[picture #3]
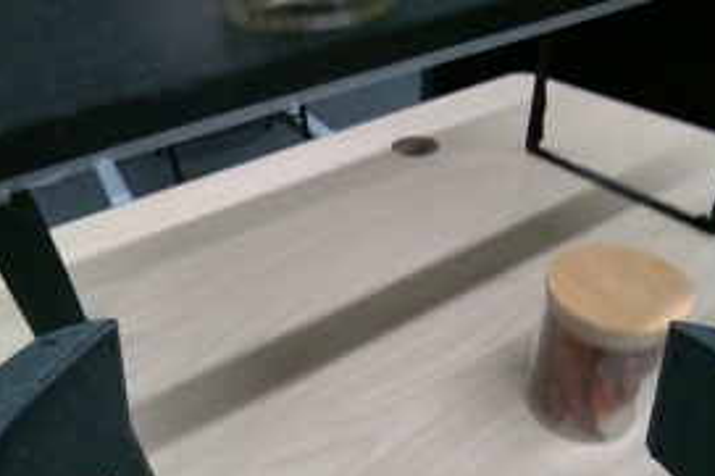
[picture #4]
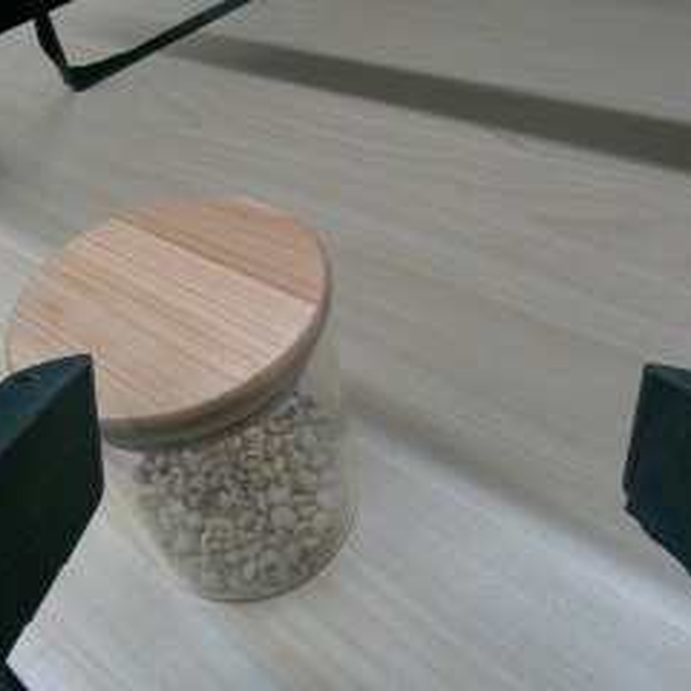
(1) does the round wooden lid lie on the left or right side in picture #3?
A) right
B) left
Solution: A
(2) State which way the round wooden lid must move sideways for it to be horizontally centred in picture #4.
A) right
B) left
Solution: A
